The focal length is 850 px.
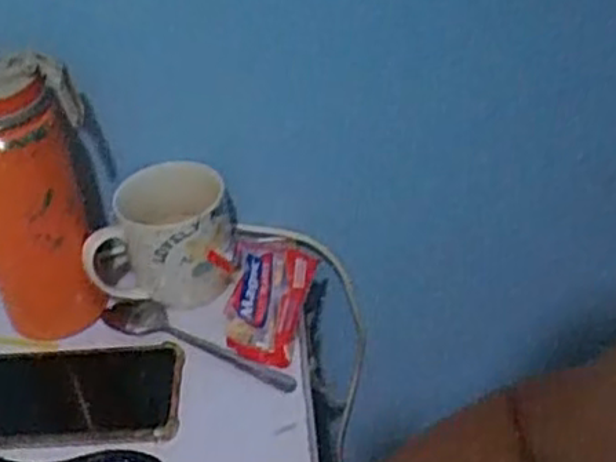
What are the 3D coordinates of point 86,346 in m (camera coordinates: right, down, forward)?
(-0.162, 0.085, 0.617)

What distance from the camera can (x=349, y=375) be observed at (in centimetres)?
85.2

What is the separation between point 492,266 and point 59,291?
0.394 meters

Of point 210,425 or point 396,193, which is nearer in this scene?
point 210,425

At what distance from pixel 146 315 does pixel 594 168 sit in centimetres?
38.3

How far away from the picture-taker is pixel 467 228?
75.3 centimetres

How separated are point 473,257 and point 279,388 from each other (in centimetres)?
27.2

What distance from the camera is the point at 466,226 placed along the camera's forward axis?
75.2 cm

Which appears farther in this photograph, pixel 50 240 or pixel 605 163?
pixel 605 163

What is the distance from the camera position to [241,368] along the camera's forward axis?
603mm

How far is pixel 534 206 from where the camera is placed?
2.416ft

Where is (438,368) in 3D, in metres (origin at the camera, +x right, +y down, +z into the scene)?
(0.132, 0.140, 0.869)

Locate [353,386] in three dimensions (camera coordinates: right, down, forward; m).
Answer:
(0.046, 0.156, 0.859)

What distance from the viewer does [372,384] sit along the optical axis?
86.3cm

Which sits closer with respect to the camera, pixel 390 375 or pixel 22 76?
pixel 22 76

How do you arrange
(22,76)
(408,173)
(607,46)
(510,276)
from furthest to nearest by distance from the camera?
(510,276) → (408,173) → (607,46) → (22,76)

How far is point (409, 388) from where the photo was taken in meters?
0.876

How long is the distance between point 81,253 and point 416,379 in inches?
15.86

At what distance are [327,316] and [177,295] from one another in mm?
199

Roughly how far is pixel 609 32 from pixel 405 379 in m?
0.422

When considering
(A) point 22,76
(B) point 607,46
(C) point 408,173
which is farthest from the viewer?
(C) point 408,173

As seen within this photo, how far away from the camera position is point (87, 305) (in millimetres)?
641

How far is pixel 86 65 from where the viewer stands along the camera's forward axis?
0.543m
